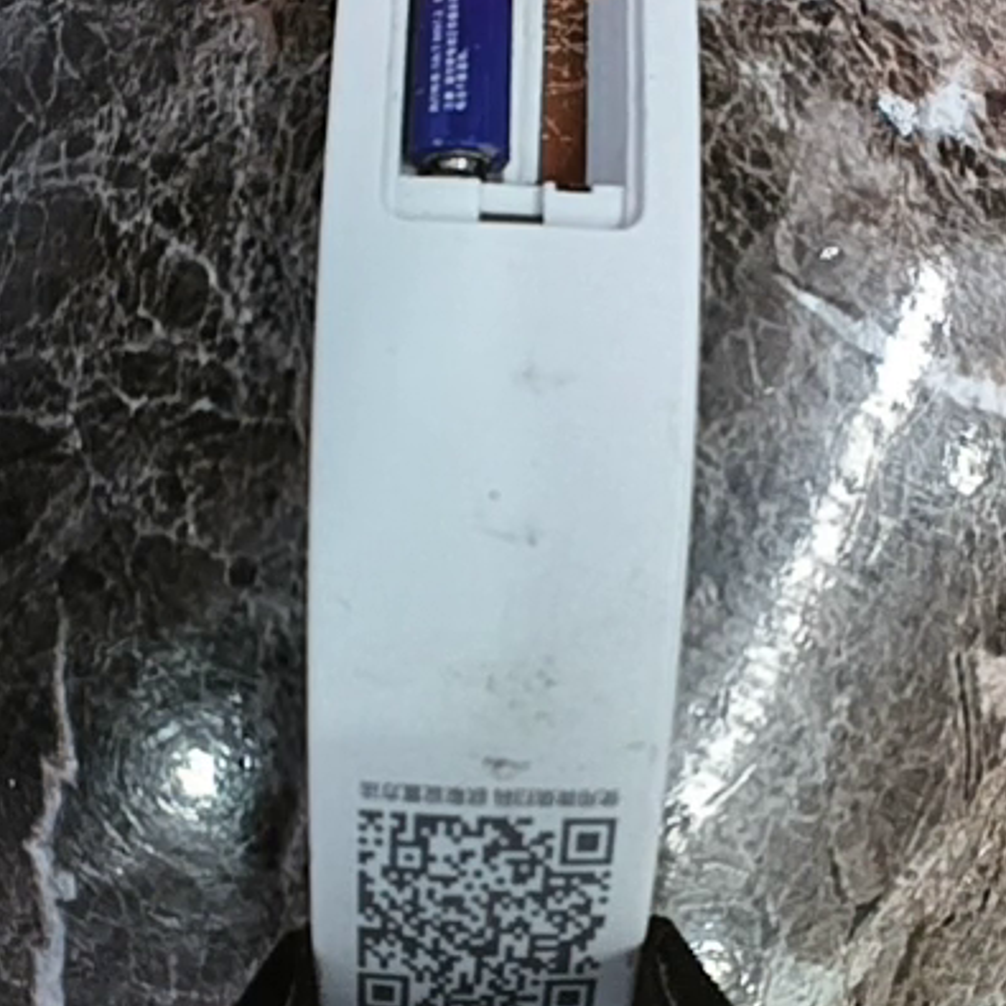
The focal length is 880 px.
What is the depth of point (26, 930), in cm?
10.1
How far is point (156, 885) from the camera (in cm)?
10.1
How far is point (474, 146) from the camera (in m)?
0.076
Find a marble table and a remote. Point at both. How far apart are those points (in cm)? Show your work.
Marble table: pixel (991, 653), depth ≈ 10.1 cm
Remote: pixel (497, 525), depth ≈ 7.7 cm
Difference in the image plane ≈ 7.0 cm
Depth difference = 10.1 - 7.7 = 2.4 cm
Straight-line distance = sqrt(difference in the image plane^2 + depth difference^2) = sqrt(7.0^2 + 2.4^2) = 7.4 cm
